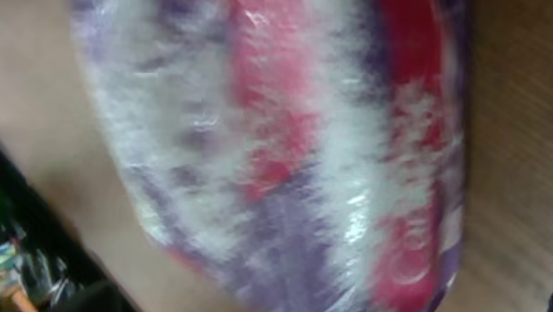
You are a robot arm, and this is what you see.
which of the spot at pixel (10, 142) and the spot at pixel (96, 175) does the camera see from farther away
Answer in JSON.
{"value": "spot at pixel (10, 142)"}
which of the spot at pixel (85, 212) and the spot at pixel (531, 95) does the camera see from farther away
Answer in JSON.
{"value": "spot at pixel (85, 212)"}
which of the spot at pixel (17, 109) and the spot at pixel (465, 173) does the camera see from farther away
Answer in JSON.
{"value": "spot at pixel (17, 109)"}
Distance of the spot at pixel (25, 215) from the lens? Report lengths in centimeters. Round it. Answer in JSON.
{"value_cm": 52}
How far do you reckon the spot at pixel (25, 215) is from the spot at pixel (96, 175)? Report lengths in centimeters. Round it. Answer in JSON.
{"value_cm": 21}
